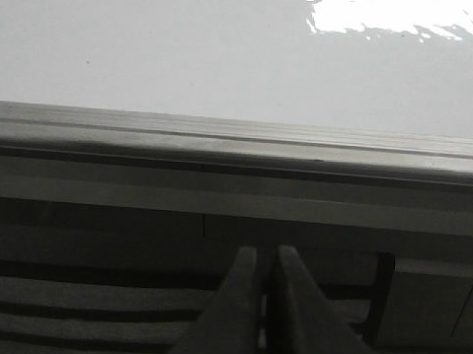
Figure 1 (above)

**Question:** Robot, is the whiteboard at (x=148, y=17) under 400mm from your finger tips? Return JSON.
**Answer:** {"answer": true}

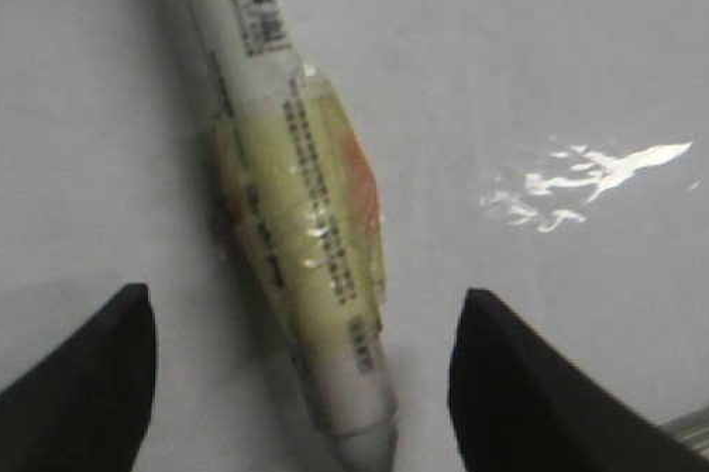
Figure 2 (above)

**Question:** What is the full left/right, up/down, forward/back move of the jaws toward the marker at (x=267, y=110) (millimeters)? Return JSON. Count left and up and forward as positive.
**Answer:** {"left_mm": 6, "up_mm": 38, "forward_mm": 5}

